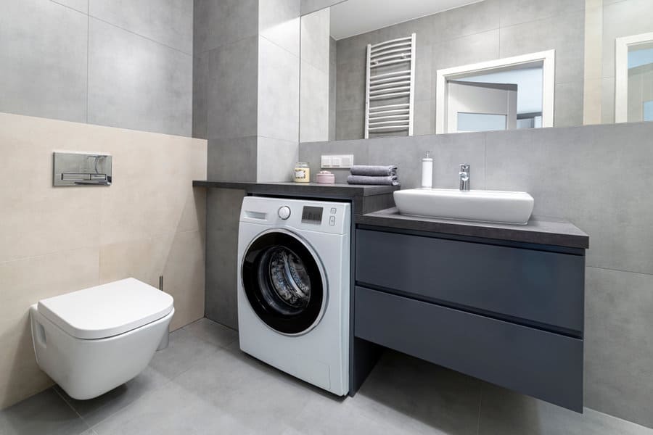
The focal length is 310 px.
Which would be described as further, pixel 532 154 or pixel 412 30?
pixel 412 30

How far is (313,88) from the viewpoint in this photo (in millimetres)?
2172

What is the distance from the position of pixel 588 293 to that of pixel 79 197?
8.04ft

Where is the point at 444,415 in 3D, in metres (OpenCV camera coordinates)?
(0.53, 0.89, 1.40)

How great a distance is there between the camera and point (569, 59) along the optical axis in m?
1.42

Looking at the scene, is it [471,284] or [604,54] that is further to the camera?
[604,54]

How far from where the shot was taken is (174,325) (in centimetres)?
209

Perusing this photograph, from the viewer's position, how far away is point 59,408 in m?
1.39

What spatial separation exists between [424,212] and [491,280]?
36 centimetres

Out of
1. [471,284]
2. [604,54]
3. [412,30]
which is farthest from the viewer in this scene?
[412,30]

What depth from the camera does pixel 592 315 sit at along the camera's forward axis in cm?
137

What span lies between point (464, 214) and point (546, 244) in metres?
0.28

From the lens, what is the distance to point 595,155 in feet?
4.34

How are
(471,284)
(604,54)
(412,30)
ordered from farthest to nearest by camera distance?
(412,30)
(604,54)
(471,284)

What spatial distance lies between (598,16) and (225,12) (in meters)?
2.02

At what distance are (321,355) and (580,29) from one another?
1904 mm

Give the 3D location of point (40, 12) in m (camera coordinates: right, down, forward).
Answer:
(-1.42, -1.01, 1.54)

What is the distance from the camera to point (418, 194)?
1295mm

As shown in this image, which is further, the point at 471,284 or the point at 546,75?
the point at 546,75

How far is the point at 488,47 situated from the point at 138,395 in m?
2.43

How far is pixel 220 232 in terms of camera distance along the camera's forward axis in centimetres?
217

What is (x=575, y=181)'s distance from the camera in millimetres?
1361

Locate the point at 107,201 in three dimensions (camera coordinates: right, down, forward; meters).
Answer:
(-1.19, -0.08, 1.69)
